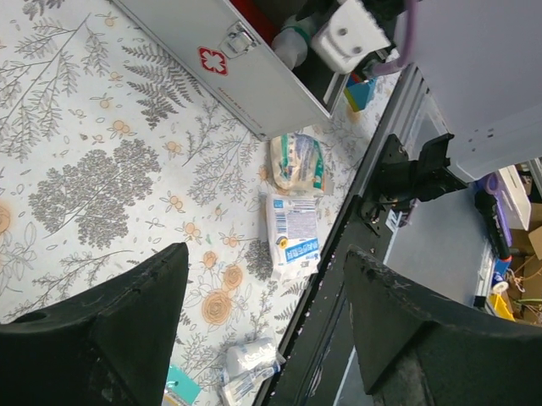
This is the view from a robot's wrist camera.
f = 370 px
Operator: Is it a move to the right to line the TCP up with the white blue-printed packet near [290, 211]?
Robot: yes
